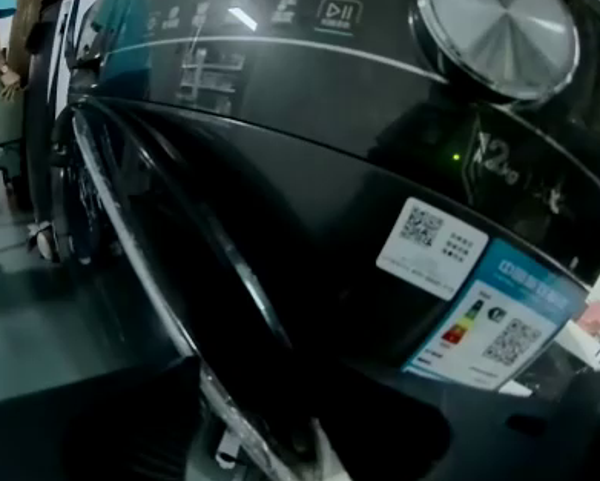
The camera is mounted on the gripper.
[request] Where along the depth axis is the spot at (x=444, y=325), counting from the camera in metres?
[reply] 0.098
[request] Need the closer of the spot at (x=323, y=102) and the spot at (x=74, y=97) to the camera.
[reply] spot at (x=323, y=102)
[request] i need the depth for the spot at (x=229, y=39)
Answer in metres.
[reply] 0.097
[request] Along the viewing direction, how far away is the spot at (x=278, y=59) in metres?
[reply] 0.093
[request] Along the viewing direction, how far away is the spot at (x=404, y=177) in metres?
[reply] 0.089
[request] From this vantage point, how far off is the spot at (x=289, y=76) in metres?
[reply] 0.094
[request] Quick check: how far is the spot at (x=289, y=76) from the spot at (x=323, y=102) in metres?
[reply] 0.022
